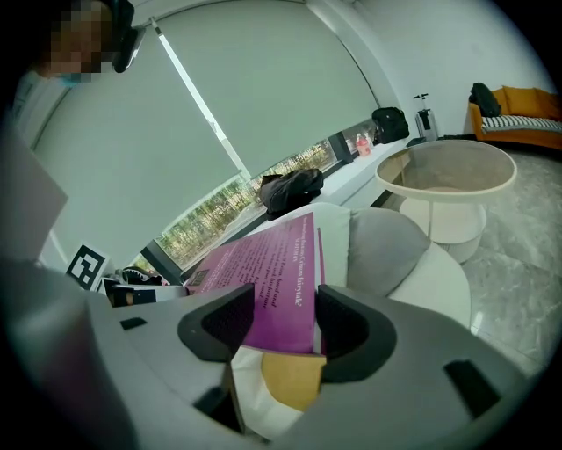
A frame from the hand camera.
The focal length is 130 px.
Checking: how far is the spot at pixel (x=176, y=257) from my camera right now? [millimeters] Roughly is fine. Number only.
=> 809
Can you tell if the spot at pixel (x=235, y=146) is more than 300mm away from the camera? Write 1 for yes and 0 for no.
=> 1
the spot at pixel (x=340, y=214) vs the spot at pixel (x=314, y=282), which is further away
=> spot at pixel (x=340, y=214)
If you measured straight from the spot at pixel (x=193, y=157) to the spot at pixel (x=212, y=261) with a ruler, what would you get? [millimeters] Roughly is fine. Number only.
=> 727
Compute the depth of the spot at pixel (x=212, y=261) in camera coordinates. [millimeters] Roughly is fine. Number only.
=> 165
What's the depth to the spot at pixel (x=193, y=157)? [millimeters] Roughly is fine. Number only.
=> 607
